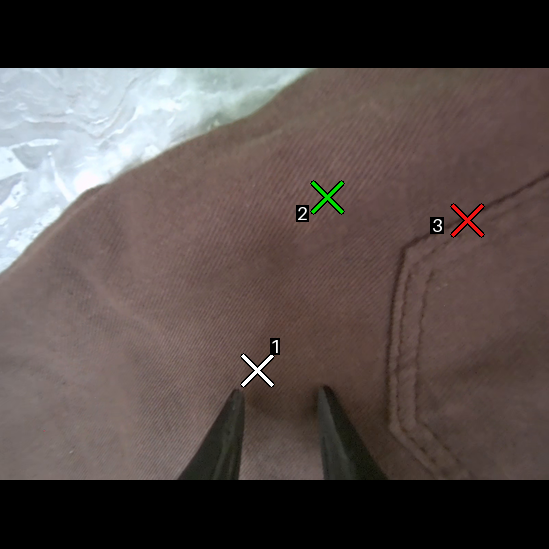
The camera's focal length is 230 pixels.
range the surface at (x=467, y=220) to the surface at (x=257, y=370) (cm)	9.4
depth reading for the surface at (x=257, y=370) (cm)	9.7
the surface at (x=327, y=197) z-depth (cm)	8.3
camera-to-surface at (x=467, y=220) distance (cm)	7.7
